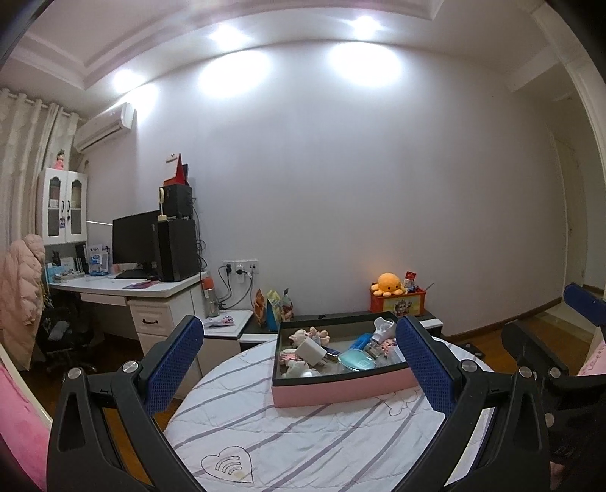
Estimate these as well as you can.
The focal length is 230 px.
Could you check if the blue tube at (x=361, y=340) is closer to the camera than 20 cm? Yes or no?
No
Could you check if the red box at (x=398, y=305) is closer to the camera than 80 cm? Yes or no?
No
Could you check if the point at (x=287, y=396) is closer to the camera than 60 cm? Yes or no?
Yes
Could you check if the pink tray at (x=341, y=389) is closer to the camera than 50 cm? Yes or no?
Yes
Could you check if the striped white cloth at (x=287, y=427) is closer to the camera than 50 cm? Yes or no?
Yes
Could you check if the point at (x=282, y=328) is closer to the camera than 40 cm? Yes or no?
No
